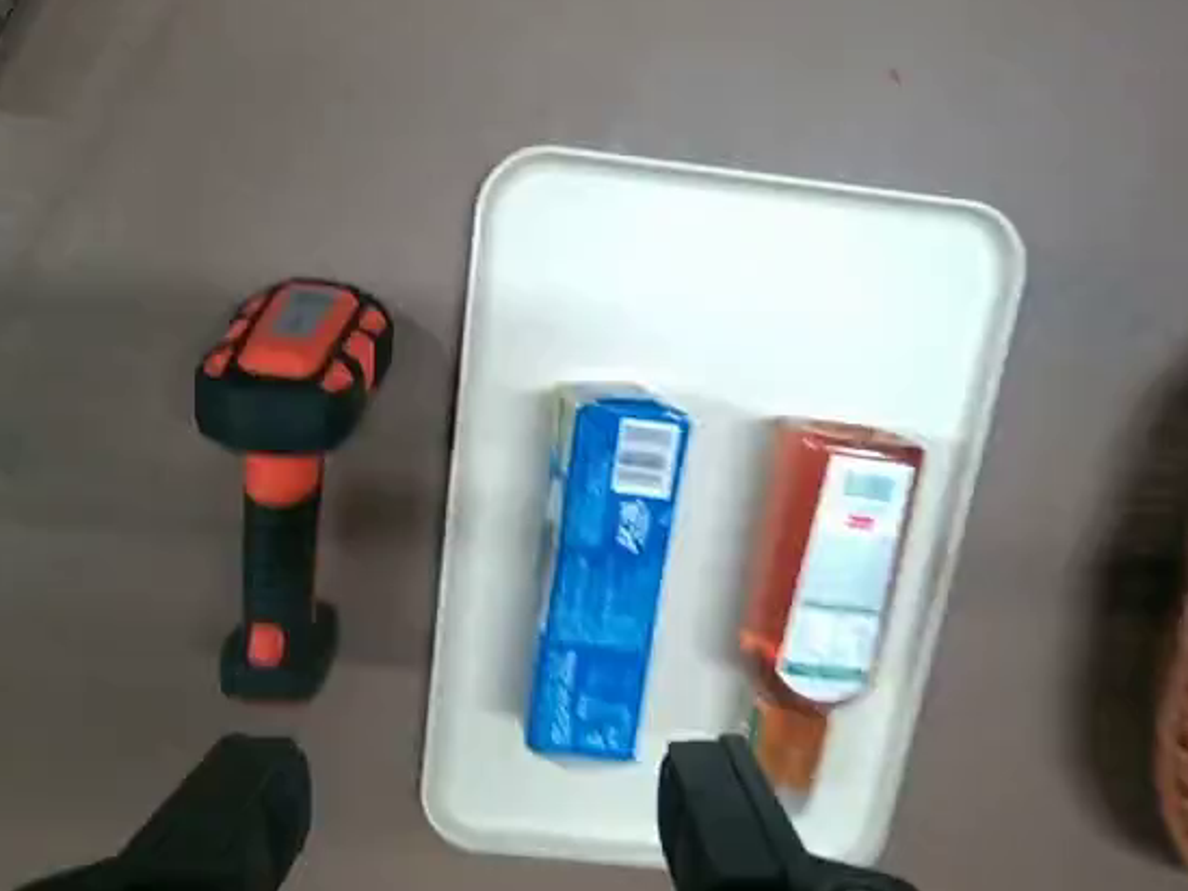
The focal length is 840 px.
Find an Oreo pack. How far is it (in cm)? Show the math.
Location: (611, 574)
Edges: (579, 756), (629, 388)
Apparent size = sqrt((629 - 579)^2 + (756 - 388)^2) = 371 px
Real size: about 18.0 cm
Depth = focal length * real size / apparent size = 840 * 18.0 / 371 = 40.8 cm
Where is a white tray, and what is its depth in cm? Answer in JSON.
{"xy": [708, 236], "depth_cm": 40.5}
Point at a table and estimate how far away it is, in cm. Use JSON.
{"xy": [120, 682], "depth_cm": 46.2}
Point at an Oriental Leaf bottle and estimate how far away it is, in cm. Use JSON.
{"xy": [842, 561], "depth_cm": 38.2}
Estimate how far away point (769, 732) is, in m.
0.426
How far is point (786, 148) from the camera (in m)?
0.395
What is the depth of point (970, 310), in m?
0.414
